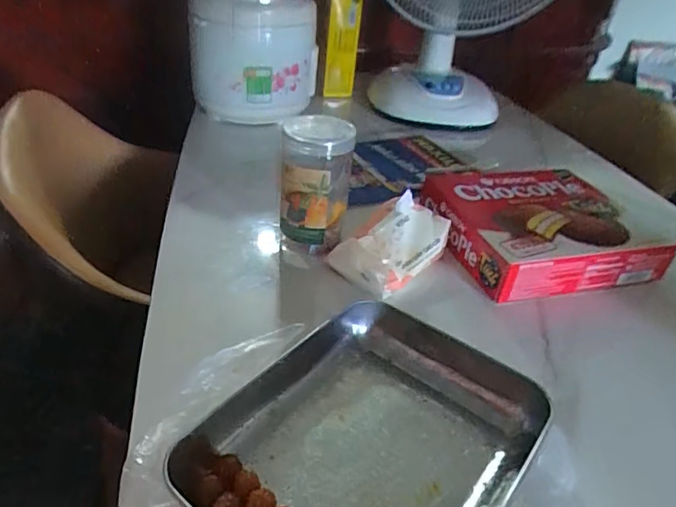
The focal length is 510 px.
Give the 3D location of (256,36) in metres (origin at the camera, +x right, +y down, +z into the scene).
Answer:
(-0.159, -0.423, 0.979)

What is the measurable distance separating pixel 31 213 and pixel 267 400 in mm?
374

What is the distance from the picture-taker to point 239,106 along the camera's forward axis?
0.949 meters

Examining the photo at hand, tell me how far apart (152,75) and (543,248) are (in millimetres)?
908

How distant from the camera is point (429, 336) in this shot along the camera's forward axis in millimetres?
473

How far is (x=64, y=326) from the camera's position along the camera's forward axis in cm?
59.5

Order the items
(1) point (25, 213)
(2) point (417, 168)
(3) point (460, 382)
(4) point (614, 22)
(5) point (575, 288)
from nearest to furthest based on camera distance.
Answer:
(3) point (460, 382), (1) point (25, 213), (5) point (575, 288), (2) point (417, 168), (4) point (614, 22)

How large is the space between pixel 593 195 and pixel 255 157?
2.005 ft

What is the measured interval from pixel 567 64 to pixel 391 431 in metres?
1.185

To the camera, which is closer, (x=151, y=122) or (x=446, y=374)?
(x=446, y=374)

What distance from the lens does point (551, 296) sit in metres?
0.610

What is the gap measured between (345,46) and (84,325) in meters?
0.856

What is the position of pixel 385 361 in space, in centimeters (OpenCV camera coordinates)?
(4.5, 10.3, 48.4)

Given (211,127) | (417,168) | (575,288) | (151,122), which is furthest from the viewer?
(151,122)

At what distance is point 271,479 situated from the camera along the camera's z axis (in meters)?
0.378

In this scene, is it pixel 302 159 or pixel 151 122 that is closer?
pixel 302 159

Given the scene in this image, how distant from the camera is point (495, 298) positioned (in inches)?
23.42

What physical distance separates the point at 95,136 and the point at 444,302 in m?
0.684

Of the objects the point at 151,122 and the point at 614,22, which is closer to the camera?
the point at 151,122

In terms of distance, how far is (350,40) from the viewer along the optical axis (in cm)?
111.0

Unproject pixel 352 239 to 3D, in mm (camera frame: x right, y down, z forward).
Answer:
(17, -16, 587)

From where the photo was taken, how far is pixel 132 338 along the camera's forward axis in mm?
609

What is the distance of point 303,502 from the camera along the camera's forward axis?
0.374 meters
